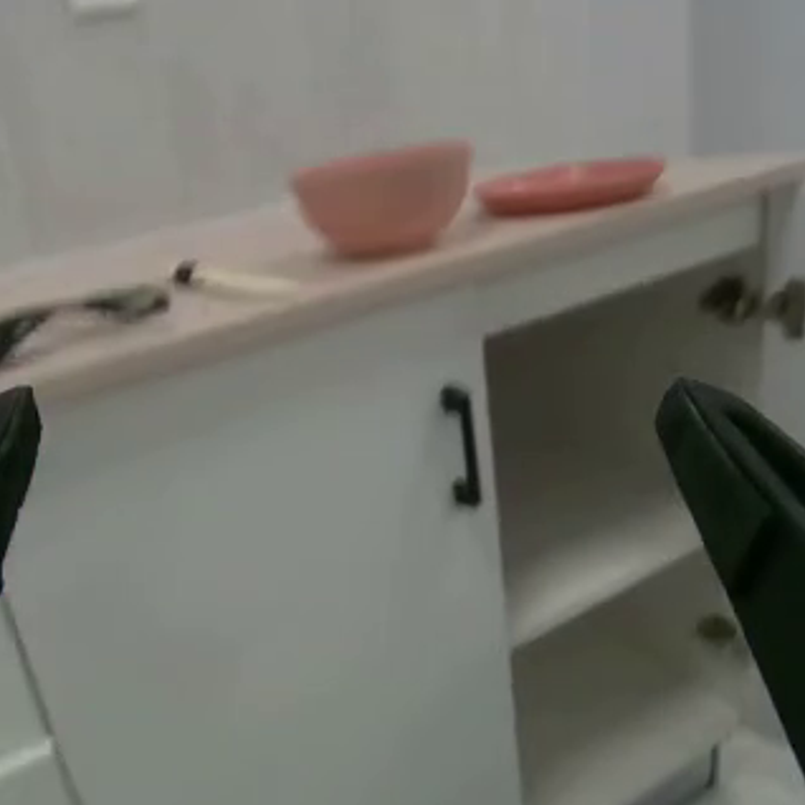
[request] real length of the pink bowl at pixel (380, 201)? Use centimetres. A rough figure will do. Say it as you would aloud.
[reply] thirteen centimetres
[request] How wide is the pink bowl at pixel (380, 201), so I know how far to open the claw? Use centimetres. A rough figure will do. Say it as you would aloud.
[reply] eight centimetres
